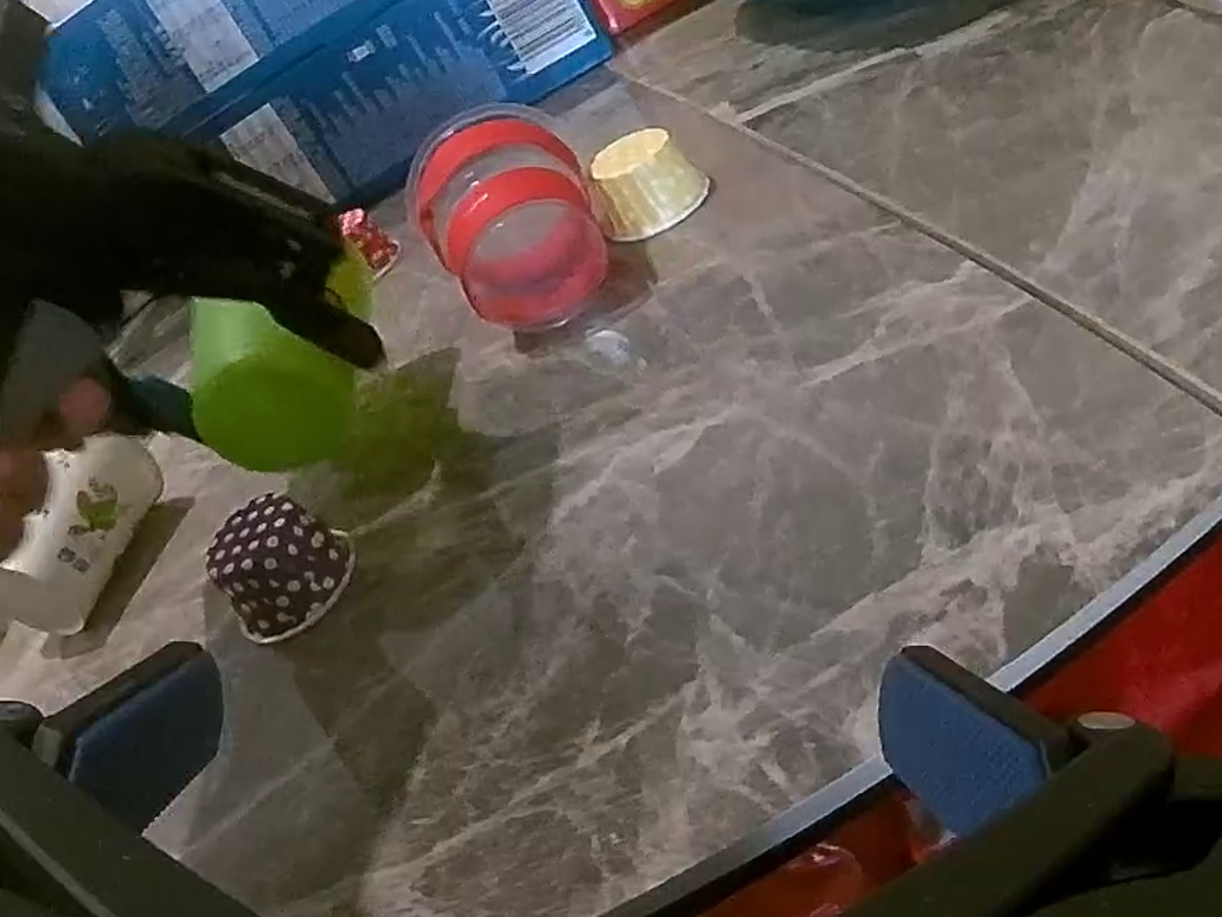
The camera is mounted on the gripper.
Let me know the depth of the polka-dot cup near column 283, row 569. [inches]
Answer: Roughly 12.5 inches.
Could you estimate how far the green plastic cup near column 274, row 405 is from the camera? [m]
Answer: The camera is 0.336 metres from the green plastic cup near column 274, row 405.
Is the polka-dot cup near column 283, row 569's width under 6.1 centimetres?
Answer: yes
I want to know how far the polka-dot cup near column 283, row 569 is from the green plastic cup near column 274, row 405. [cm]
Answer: Around 5.6 centimetres.
